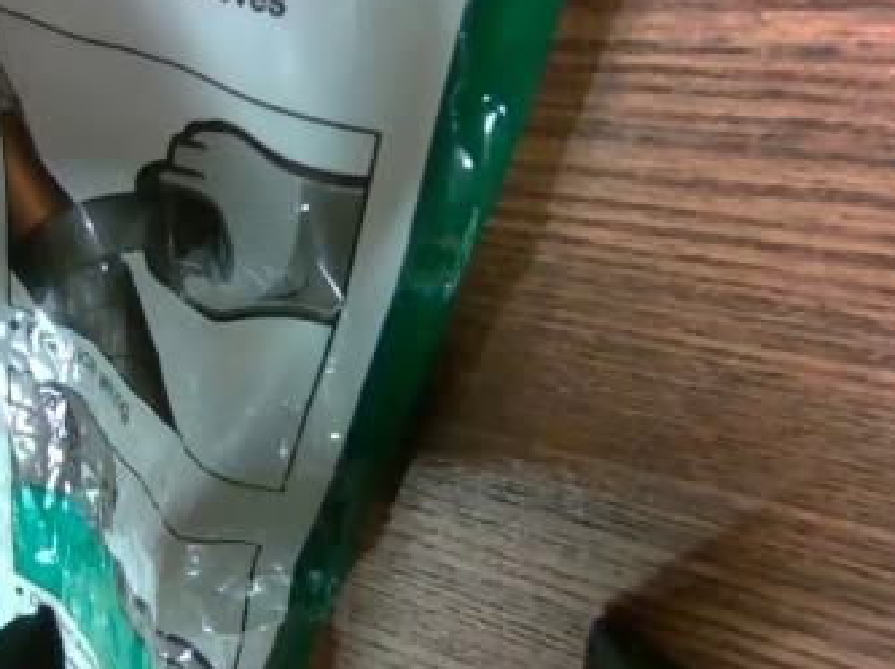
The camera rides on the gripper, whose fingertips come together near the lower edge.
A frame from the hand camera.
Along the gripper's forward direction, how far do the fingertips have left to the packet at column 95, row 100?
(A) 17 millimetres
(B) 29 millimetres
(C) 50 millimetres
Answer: A
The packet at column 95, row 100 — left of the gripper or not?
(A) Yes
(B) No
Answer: A
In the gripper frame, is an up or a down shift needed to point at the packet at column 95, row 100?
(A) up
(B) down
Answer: A
